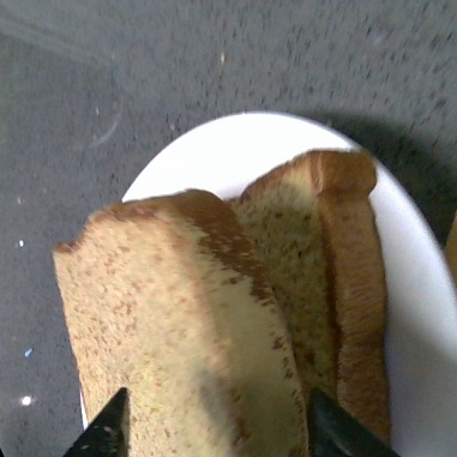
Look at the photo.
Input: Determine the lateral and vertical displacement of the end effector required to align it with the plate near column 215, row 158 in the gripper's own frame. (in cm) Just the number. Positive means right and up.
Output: [0.9, 2.3]
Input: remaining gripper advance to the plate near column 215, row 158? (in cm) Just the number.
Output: 10.9
